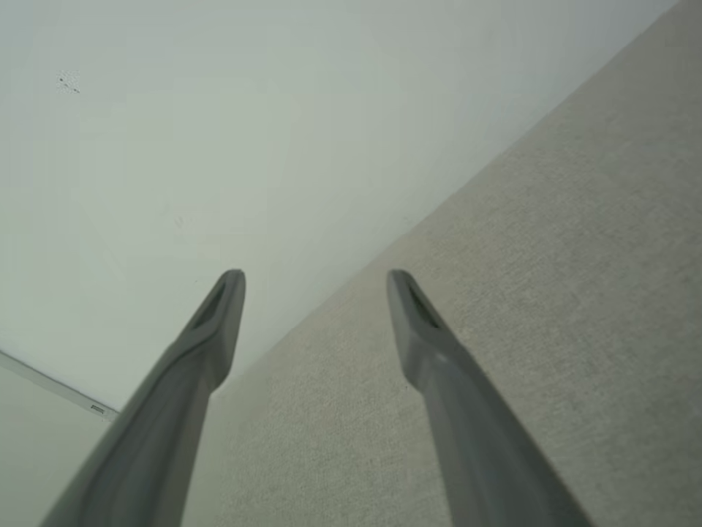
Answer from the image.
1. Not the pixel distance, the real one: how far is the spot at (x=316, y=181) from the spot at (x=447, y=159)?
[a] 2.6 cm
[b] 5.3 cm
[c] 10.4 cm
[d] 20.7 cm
d
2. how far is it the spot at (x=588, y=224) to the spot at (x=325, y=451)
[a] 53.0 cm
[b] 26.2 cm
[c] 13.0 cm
b
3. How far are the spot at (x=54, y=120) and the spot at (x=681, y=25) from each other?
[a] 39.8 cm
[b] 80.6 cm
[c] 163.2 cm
b
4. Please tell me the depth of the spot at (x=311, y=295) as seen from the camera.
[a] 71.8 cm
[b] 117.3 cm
a
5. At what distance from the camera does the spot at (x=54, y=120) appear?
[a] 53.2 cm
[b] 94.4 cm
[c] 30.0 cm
a
